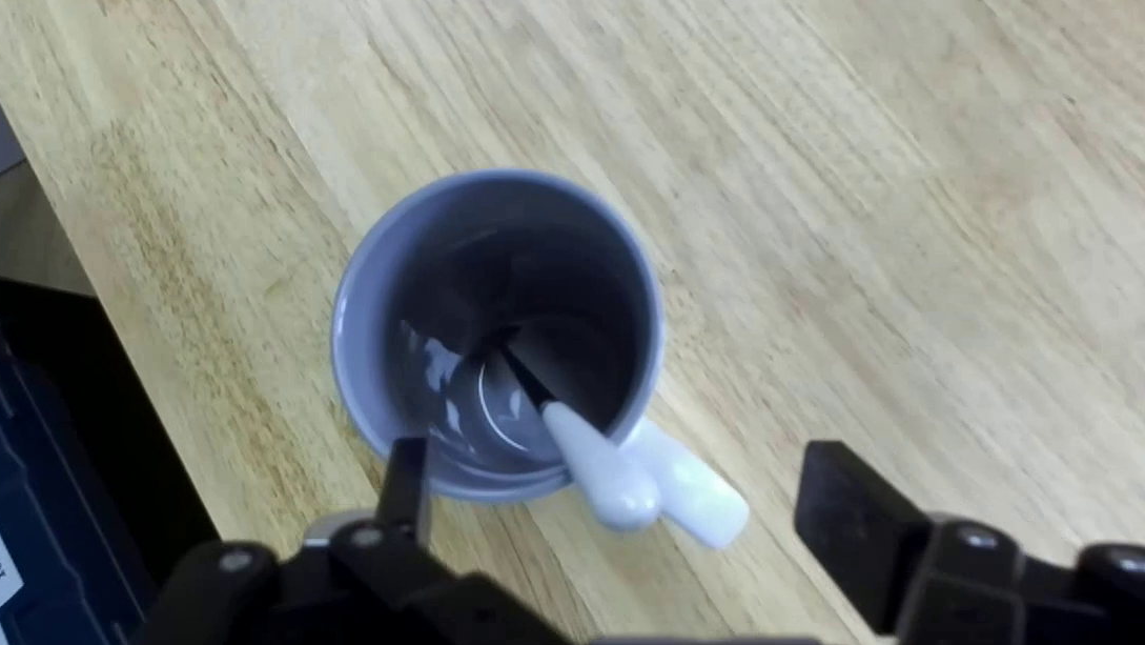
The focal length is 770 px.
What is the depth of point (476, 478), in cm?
19.9
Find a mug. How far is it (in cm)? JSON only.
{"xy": [502, 250], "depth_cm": 23.9}
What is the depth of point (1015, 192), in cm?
28.6
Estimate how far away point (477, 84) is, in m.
0.338
